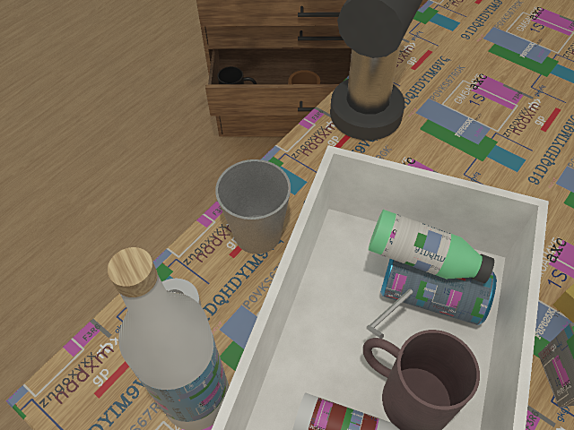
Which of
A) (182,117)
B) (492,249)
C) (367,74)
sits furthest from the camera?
(182,117)

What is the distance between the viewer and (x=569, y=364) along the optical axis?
574 mm

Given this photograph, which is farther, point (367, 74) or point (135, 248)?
point (367, 74)

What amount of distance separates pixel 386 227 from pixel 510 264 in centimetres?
18.9

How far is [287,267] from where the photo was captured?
57.2 centimetres

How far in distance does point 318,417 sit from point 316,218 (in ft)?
0.761

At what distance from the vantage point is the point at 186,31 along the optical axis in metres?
2.202

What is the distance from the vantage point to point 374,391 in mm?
614

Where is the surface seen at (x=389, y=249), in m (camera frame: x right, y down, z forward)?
(0.112, 0.038, 0.594)

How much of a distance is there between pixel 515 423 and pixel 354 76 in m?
0.490

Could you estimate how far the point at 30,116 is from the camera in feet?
6.372

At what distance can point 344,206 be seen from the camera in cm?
73.9

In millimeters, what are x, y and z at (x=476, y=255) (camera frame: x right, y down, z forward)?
(206, 44, 593)

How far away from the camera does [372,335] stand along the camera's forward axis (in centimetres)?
65.1

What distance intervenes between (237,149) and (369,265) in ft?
3.960

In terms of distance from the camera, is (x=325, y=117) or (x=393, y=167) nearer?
(x=393, y=167)

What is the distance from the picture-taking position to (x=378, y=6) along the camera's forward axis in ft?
2.128
